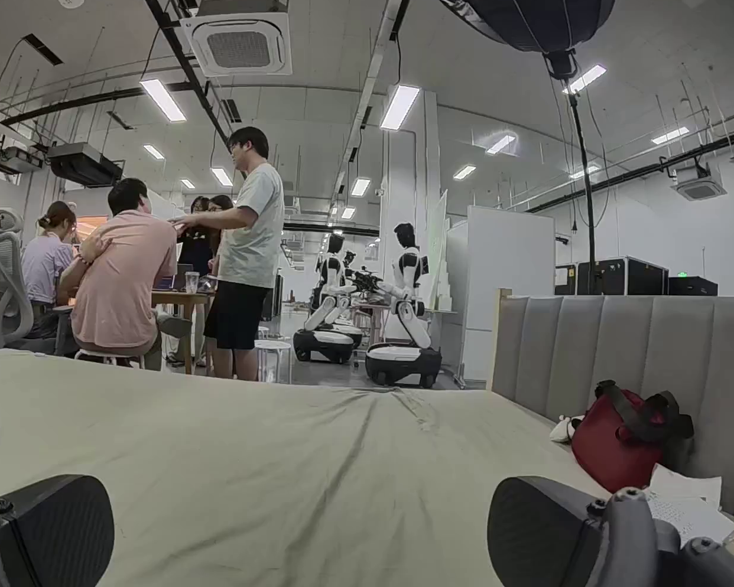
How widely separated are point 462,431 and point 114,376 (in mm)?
1017

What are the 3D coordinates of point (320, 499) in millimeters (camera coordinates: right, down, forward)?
(-57, 298, 425)

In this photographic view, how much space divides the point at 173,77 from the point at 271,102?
7.233 ft

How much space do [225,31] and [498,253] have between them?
3387 millimetres

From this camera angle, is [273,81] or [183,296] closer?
[183,296]

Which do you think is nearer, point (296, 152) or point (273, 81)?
point (273, 81)

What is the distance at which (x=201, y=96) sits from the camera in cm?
385.6

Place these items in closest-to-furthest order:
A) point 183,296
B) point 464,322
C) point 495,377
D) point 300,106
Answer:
point 495,377, point 183,296, point 464,322, point 300,106

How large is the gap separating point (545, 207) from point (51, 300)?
29.818ft

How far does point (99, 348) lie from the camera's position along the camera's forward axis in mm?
1150

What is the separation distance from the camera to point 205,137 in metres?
6.296

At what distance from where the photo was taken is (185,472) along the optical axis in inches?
16.51

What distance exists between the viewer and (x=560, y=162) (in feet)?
23.134

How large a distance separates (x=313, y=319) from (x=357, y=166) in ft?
14.903

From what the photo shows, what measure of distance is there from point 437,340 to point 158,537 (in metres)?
3.741

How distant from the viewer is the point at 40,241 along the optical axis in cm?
128.3

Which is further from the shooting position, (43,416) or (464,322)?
(464,322)

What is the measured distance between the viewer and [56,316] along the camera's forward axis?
129.3 centimetres

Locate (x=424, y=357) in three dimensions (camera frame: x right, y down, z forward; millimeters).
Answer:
(528, 573, 3017)

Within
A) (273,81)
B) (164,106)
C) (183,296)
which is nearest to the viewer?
(183,296)

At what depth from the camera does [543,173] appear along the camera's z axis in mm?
7340

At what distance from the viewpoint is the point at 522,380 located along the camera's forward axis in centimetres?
99.8

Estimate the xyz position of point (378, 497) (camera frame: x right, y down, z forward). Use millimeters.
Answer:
(28, 305, 448)
